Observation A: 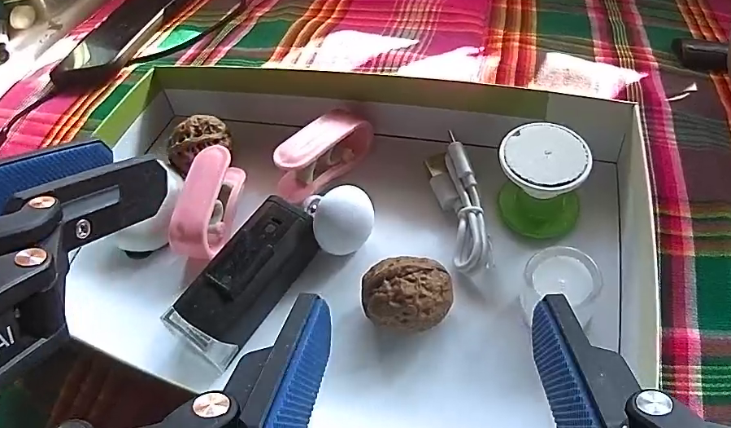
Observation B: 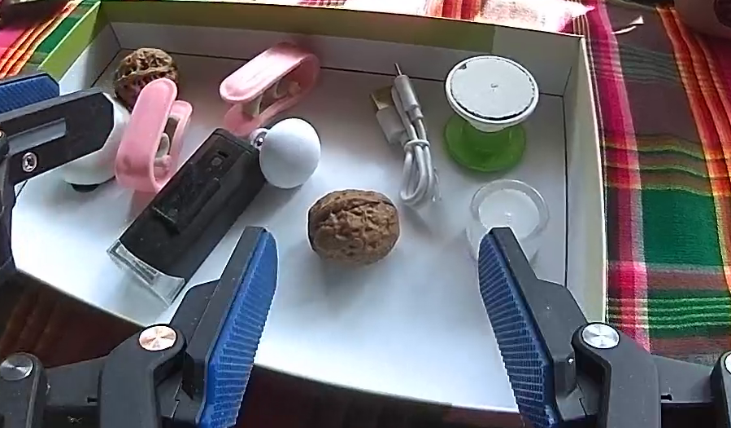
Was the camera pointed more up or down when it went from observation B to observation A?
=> up
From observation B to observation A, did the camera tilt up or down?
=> up
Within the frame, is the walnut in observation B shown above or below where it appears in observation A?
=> above
